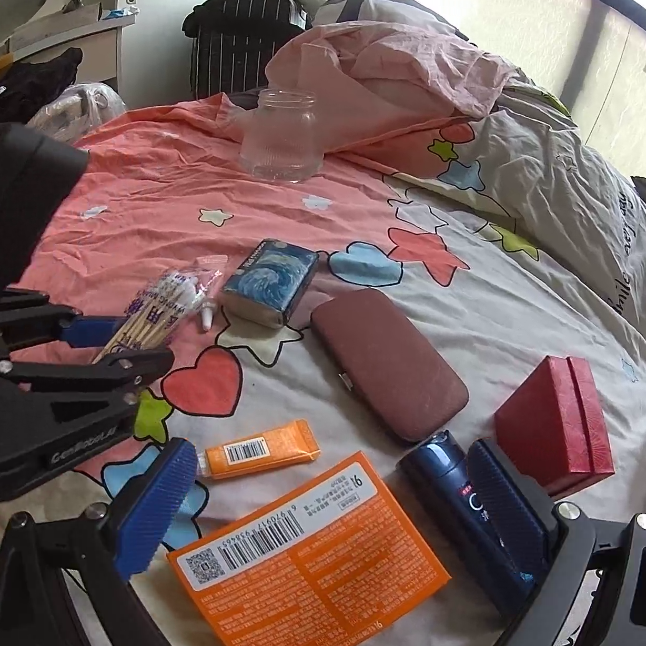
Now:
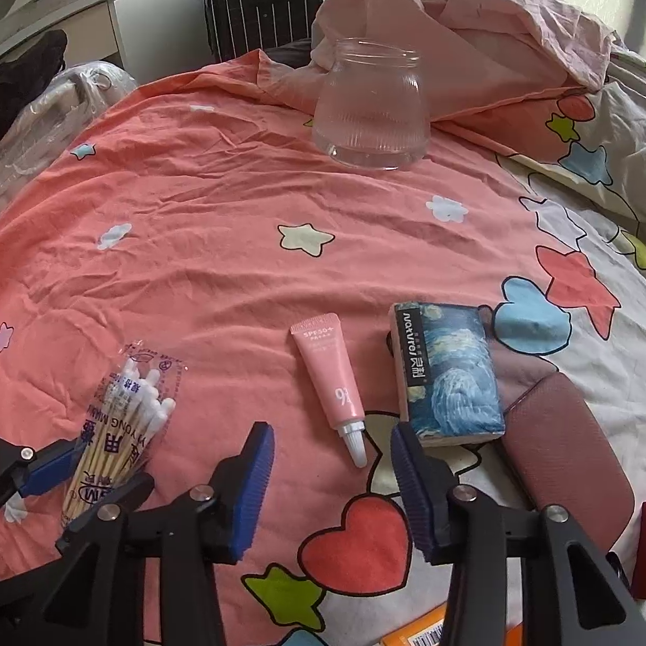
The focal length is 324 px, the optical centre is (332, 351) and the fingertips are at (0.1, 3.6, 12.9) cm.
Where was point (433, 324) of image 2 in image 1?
[273, 249]
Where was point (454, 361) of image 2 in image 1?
[272, 266]
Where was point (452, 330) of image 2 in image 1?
[284, 254]
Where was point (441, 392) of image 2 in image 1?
[251, 275]
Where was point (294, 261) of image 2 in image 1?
[204, 227]
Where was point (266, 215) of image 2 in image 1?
[195, 203]
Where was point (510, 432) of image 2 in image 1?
[317, 318]
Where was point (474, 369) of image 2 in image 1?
[283, 273]
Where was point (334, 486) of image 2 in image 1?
[194, 340]
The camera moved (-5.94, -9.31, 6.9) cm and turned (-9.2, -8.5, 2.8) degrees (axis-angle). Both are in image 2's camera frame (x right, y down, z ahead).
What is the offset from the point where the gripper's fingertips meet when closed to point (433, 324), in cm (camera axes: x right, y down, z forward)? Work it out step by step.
Match in image 1: (273, 249)
Lens distortion: small
With the camera's turn undone = (273, 249) rotated by (9.2, 8.5, -2.8) degrees = (313, 193)
Shift in y = 193 - 324 = -131 px
Pixels from centre = 193 - 351 = -158 px
Depth = (focal length * move down - pixels from centre * move ahead) / shift = (324 * (-9.31) - (-158) * 6.9) / (-131) = (-3016.44 - (-1090.2)) / (-131) = -1926.24 / (-131) = 14.7 cm
Right of the camera ≈ 4.8 cm
Down from the camera ≈ -1.2 cm
From the fingertips = (right, down, depth) - fingertips = (4.8, -1.2, 14.7) - (0.1, 3.6, 12.9) = (4.7, -4.8, 1.8) cm
Between the fingers? no
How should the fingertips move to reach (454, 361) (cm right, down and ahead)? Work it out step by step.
Match in image 1: (272, 266)
Lens distortion: small
With the camera's turn undone = (272, 266) rotated by (9.2, 8.5, -2.8) degrees = (313, 212)
Shift in y = 212 - 361 = -149 px
Pixels from centre = 212 - 351 = -139 px
Depth = (focal length * move down - pixels from centre * move ahead) / shift = (324 * (-9.31) - (-139) * 6.9) / (-149) = (-3016.44 - (-959.1)) / (-149) = -2057.34 / (-149) = 13.8 cm
Right of the camera ≈ 5.5 cm
Down from the camera ≈ 0.5 cm
From the fingertips = (right, down, depth) - fingertips = (5.5, 0.5, 13.8) - (0.1, 3.6, 12.9) = (5.4, -3.1, 0.9) cm
Between the fingers? no
